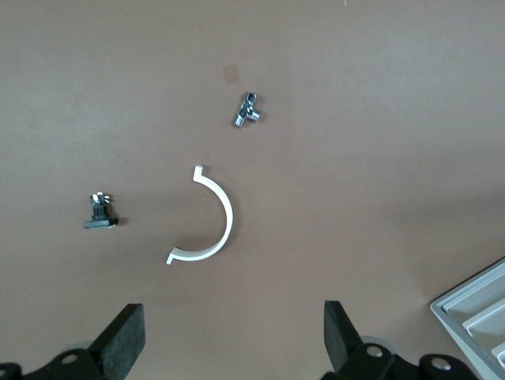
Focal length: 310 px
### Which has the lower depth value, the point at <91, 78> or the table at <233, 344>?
point at <91, 78>

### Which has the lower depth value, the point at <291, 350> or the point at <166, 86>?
point at <166, 86>

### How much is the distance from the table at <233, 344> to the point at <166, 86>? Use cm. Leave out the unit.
51.7

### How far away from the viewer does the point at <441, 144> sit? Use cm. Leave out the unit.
53.1

